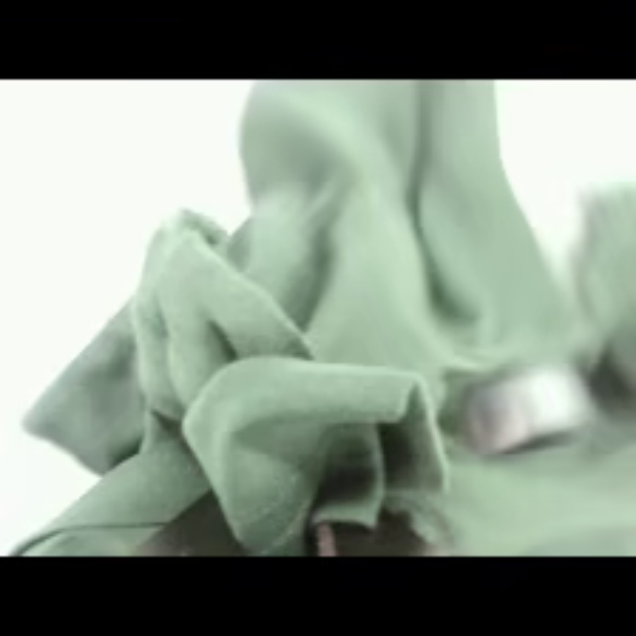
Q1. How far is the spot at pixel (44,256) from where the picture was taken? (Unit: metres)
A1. 0.332 metres.

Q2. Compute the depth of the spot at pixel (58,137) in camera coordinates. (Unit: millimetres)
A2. I'd say 313 millimetres.

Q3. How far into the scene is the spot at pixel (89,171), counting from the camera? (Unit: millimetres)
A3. Around 316 millimetres.

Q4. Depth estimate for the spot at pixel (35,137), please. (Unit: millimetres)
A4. 315 millimetres from the camera.

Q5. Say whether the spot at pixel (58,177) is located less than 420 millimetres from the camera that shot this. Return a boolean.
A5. true

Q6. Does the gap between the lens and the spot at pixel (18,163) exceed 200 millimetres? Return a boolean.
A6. true

